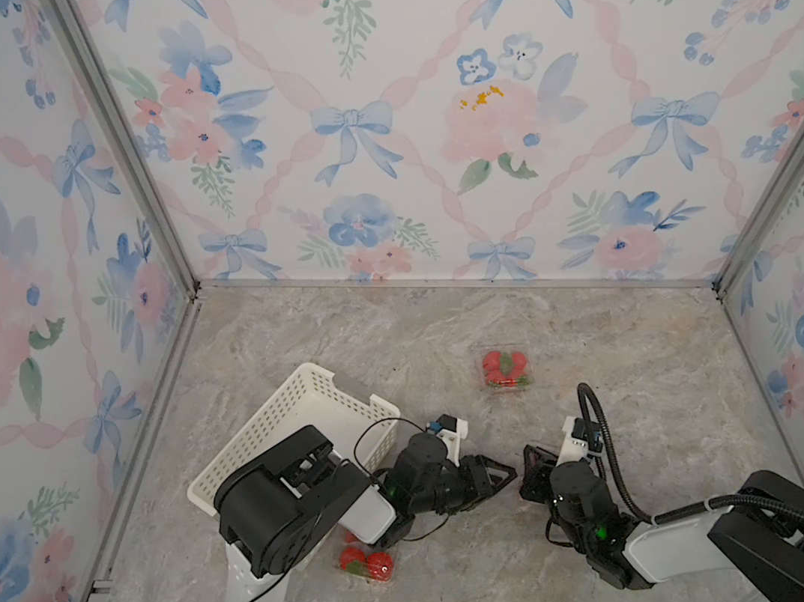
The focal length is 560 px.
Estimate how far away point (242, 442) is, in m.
0.918
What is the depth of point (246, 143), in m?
1.015
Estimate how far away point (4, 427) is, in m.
0.717
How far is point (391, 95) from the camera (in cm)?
94.9
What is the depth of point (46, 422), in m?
0.799
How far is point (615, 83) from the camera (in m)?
0.931
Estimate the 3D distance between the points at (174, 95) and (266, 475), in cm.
72.6
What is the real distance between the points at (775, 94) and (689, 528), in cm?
77.9
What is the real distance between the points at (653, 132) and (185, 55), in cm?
80.2
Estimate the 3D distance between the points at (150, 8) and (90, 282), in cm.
43.4
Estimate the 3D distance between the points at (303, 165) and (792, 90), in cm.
85.3
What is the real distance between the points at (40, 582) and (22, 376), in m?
0.301
